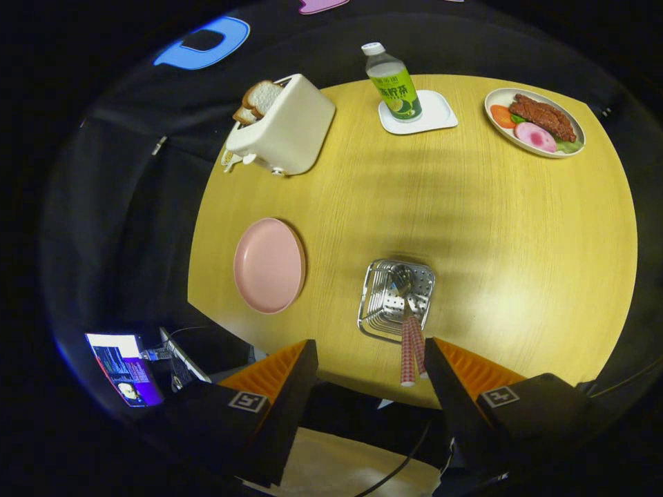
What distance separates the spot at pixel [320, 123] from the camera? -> About 40.8 cm.
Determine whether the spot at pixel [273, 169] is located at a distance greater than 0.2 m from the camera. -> Yep.
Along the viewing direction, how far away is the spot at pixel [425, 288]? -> About 28.6 cm.
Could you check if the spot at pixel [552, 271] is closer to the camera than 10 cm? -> Nope.
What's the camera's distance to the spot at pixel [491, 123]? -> About 26.8 cm.
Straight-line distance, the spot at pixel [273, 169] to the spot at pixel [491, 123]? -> About 42.9 cm.
